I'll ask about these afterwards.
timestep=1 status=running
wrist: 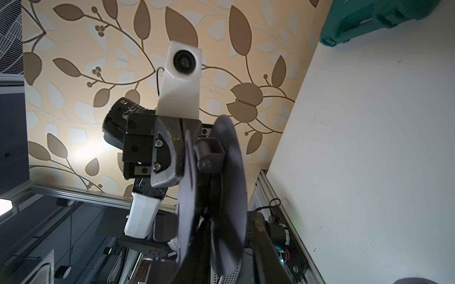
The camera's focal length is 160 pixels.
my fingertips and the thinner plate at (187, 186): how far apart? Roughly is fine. Close to 36mm.
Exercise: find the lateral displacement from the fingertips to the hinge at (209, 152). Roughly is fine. Looks like 12mm left.
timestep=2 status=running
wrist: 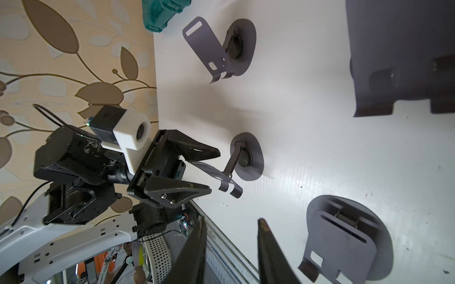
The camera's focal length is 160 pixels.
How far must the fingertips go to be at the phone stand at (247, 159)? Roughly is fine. roughly 185mm
